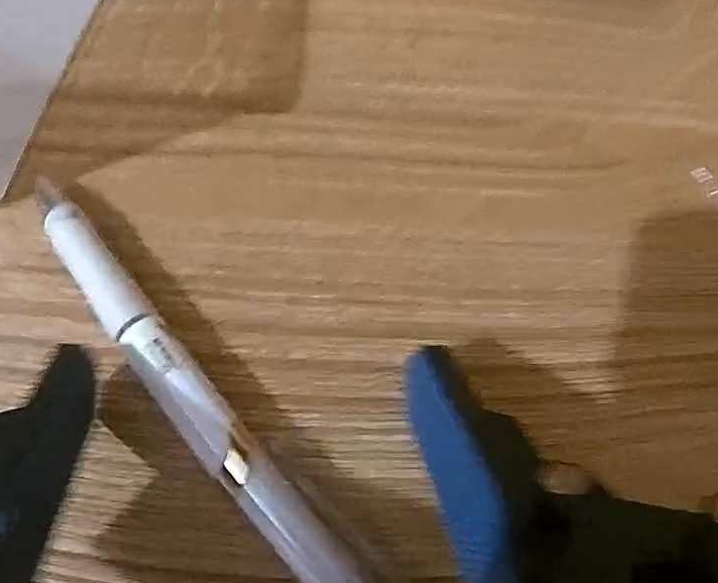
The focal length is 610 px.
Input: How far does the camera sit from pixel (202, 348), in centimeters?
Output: ~13 cm
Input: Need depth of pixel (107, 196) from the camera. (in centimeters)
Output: ~15 cm
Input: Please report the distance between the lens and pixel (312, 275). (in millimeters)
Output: ~146 mm
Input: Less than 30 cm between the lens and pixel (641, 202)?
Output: yes
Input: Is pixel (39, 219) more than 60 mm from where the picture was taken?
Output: yes
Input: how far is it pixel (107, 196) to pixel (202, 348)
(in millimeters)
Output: ~51 mm
